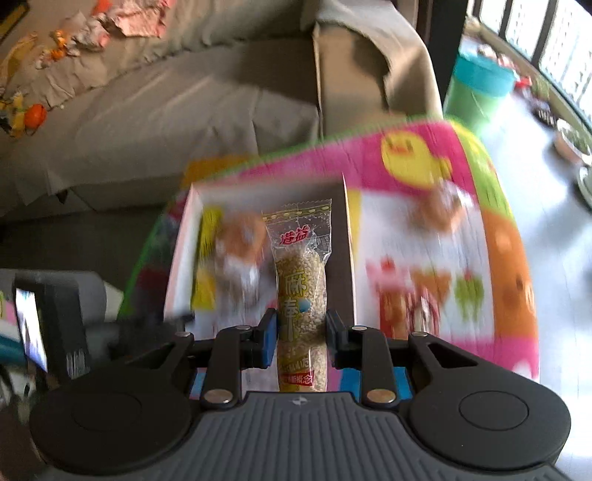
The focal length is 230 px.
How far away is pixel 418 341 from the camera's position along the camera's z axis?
7.6cm

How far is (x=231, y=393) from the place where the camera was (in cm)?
5.2

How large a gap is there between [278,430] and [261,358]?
0.145 feet

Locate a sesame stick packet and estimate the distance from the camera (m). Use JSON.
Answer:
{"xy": [302, 281], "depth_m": 0.123}

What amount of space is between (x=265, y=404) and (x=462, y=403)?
5.6cm

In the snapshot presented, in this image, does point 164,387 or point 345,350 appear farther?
point 345,350

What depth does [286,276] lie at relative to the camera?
12.8 centimetres

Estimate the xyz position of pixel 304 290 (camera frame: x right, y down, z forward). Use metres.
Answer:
(0.005, 0.023, 0.121)

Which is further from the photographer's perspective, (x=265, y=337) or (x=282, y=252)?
(x=282, y=252)

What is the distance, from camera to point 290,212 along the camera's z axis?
0.513 feet

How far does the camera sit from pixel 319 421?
0.144 feet

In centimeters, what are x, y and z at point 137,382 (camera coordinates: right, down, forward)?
(-4.8, 4.0, 4.7)

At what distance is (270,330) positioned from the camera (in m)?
0.100

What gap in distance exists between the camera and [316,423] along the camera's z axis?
0.043 m

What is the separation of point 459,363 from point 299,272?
93 mm

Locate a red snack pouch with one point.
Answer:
[403, 300]

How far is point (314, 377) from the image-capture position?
0.346 feet

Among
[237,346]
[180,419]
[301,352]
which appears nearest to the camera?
[180,419]

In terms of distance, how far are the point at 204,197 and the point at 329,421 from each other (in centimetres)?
26.0
